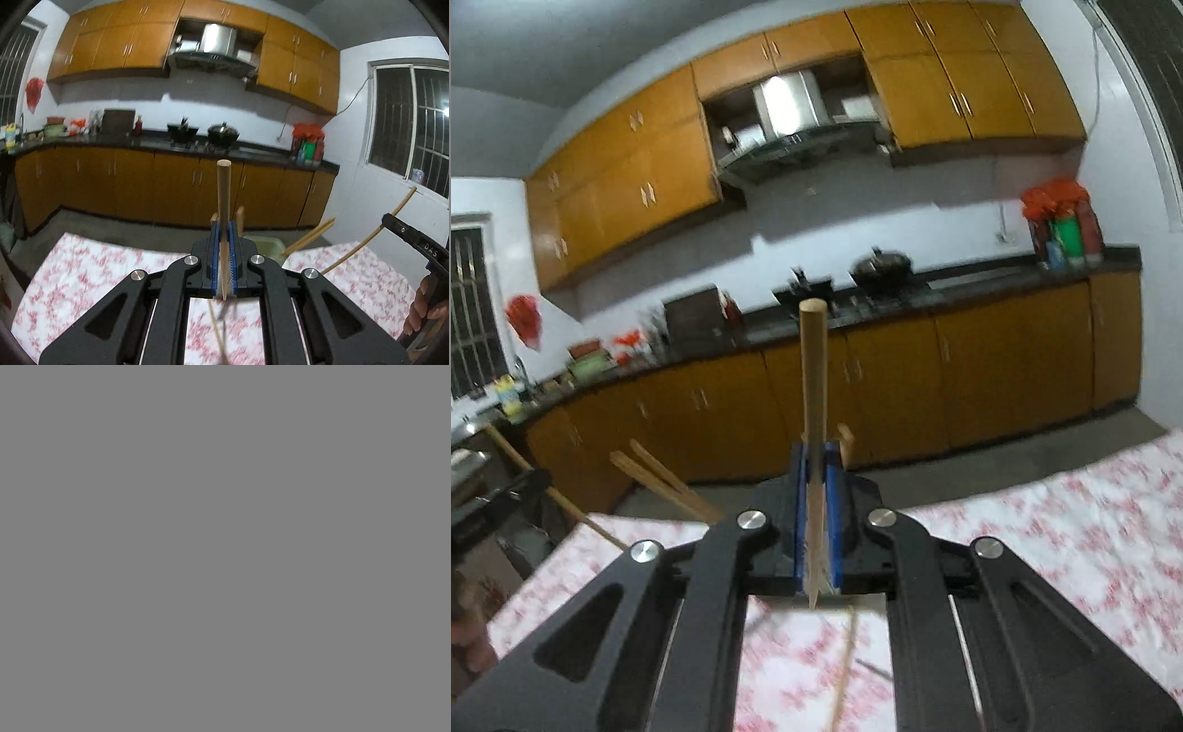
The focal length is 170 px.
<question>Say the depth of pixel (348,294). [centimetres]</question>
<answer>33.4cm</answer>
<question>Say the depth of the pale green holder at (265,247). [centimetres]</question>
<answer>34.9cm</answer>
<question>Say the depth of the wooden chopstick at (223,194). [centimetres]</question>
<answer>10.0cm</answer>
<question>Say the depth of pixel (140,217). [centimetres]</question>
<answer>148.1cm</answer>
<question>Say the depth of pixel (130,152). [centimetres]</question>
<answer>127.4cm</answer>
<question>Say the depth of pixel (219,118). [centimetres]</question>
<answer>188.5cm</answer>
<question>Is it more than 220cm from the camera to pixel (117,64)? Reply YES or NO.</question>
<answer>NO</answer>
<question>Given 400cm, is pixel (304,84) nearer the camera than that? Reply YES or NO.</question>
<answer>YES</answer>
